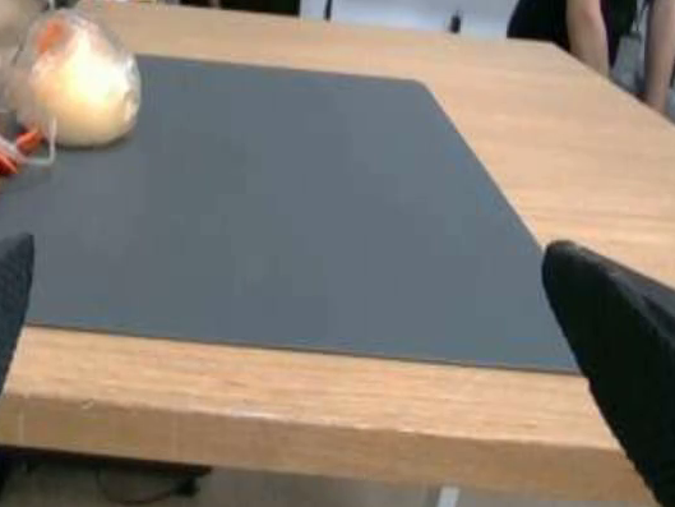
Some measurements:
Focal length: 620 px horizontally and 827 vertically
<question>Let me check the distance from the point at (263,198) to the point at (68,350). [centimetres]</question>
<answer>15.4 cm</answer>
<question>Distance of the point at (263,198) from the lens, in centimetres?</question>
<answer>36.8 cm</answer>
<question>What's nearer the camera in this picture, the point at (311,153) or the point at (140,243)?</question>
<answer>the point at (140,243)</answer>
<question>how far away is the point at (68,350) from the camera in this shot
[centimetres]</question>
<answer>23.9 cm</answer>
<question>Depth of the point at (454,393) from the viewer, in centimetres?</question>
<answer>25.4 cm</answer>
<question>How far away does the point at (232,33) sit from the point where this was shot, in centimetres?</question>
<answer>68.7 cm</answer>
